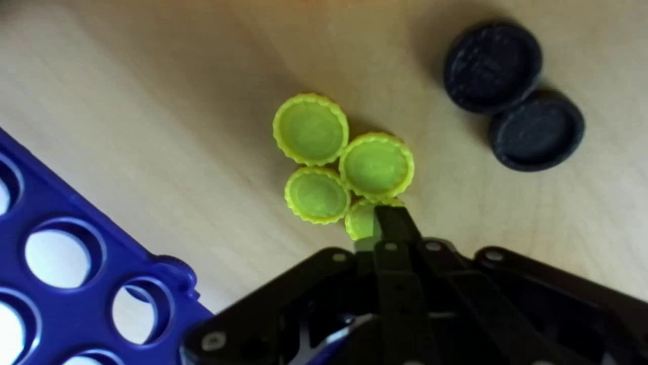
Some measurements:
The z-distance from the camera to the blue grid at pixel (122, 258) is 6 inches.
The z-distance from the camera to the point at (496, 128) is 5 inches.
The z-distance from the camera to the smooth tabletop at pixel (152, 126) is 7 inches.
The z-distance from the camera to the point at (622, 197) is 6 inches.
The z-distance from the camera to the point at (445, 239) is 7 inches.
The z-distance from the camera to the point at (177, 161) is 7 inches.
